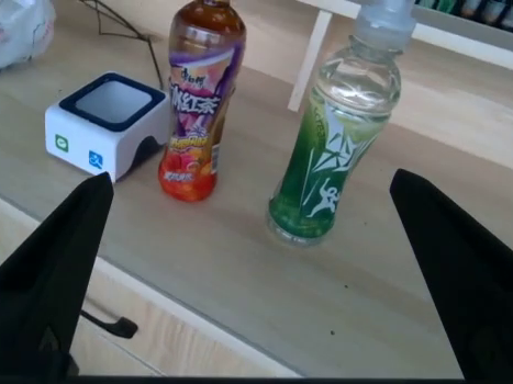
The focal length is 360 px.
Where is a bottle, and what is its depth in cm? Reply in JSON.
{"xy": [355, 93], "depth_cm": 24.8}
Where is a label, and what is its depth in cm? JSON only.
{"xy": [203, 75], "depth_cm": 28.4}
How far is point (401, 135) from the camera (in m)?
0.569
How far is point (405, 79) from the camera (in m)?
0.557
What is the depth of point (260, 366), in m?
0.283
